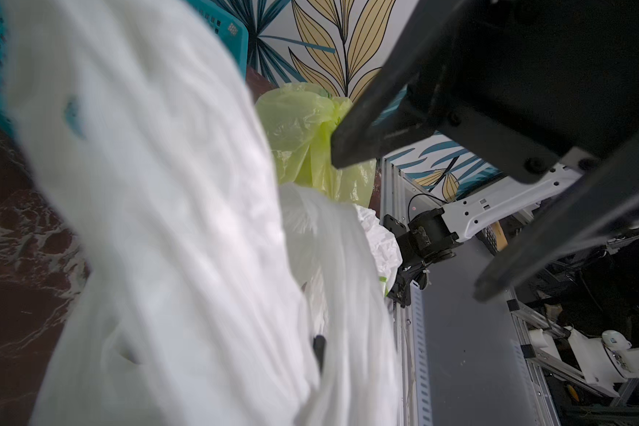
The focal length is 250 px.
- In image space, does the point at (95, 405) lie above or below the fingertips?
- In the picture, the point at (95, 405) is below the fingertips.
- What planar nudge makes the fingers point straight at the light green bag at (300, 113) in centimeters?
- 1.3 cm left and 4.4 cm up to line up with the light green bag.
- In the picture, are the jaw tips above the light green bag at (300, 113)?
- No.
